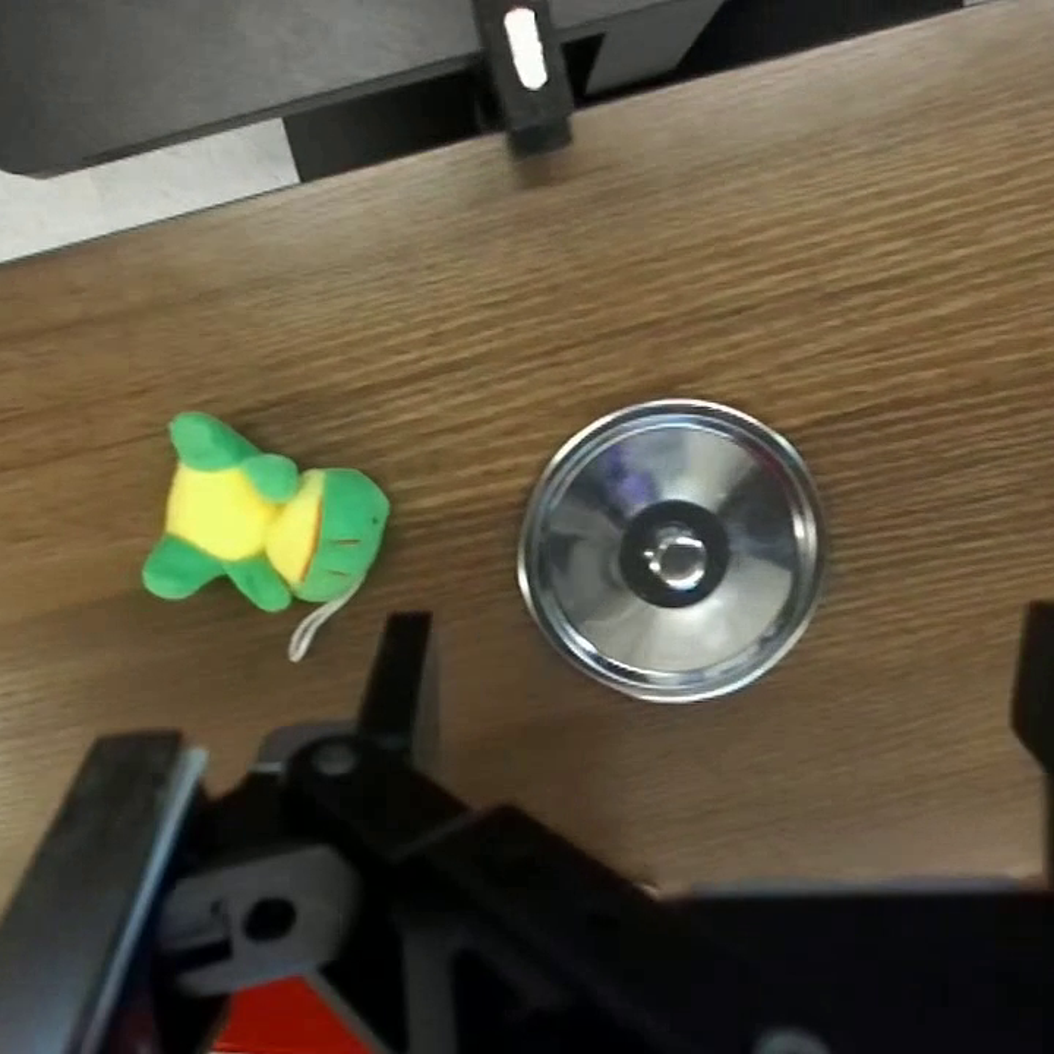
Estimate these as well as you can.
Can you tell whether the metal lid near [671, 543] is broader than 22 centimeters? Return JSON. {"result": false}
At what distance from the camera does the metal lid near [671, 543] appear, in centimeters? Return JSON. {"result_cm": 32.9}
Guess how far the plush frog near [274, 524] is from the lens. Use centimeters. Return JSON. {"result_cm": 29.7}
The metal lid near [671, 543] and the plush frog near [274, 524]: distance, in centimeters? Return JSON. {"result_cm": 11.8}
